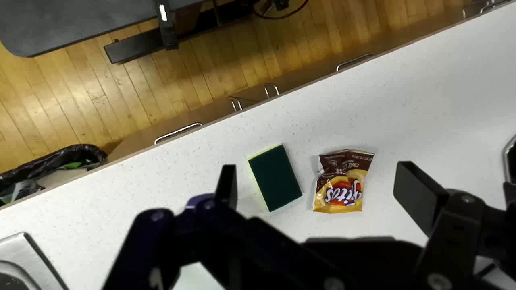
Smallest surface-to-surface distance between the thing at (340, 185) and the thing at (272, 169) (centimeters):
2.6
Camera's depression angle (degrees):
71
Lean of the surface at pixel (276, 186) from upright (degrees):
90
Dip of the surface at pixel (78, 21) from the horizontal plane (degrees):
5
